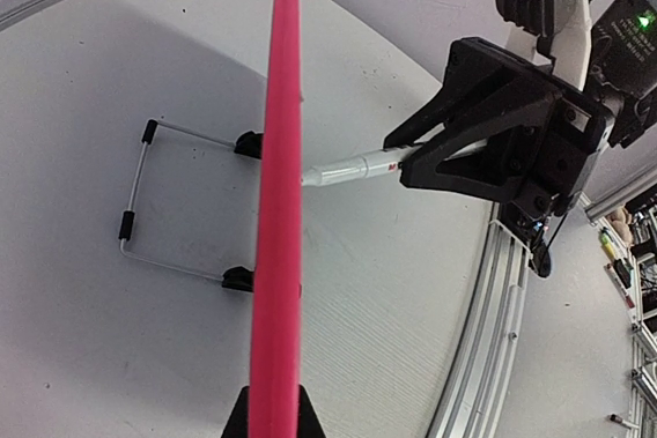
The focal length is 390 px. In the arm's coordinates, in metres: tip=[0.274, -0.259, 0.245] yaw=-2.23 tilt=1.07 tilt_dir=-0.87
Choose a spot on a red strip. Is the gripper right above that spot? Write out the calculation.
Red strip: pixel (275, 338)
Where the gripper would land: (173, 415)
Offset right in the image ≈ -0.019 m, ignoring height (the point only appears right of the landing spot because of the viewpoint)
Offset up in the image ≈ 0.004 m
Image right, in the arm's axes = (cos(yaw), sin(yaw)) = (cos(-2.23), sin(-2.23)) = (-0.612, -0.790)
Image up, in the arm's axes = (-sin(yaw), cos(yaw)) = (0.790, -0.612)
Move = offset right × image right + offset up × image up = -0.019 × (-0.612, -0.790) + 0.004 × (0.790, -0.612) = (0.015, 0.013) m
Goal = tip + move = (0.274, -0.259) + (0.015, 0.013) = (0.289, -0.246) m
Length of the move = √(0.015² + 0.013²) = 0.01985 m
Lined up (within 0.02 m)? 0.01985 < 0.02, so yes
